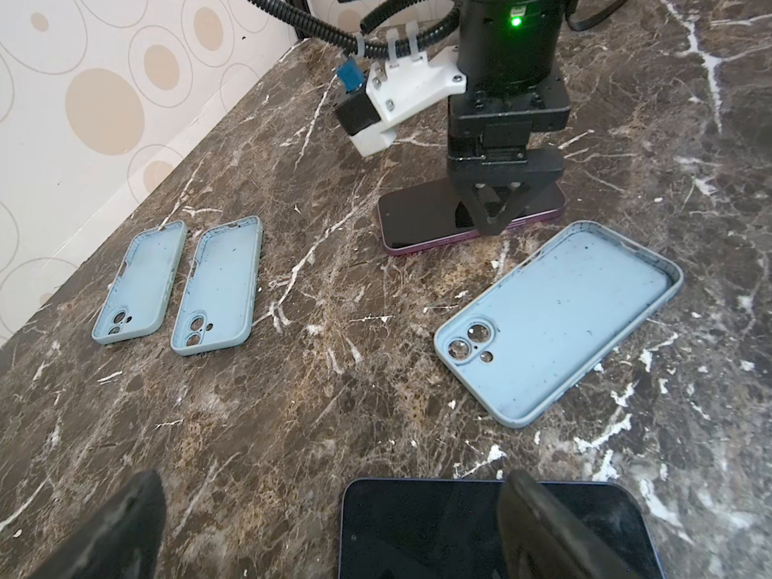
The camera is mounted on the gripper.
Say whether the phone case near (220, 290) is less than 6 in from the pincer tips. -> nope
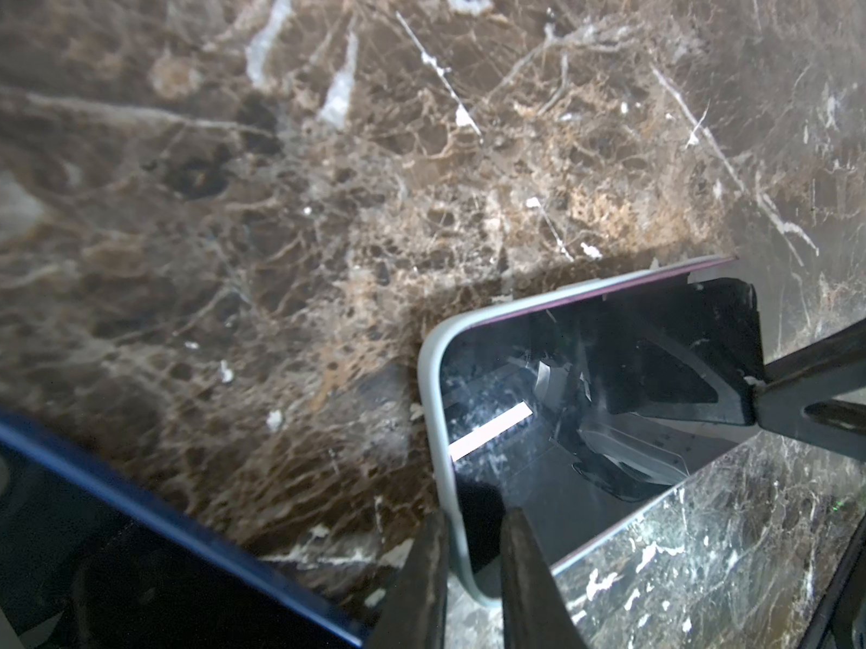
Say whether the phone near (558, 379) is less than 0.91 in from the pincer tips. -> nope
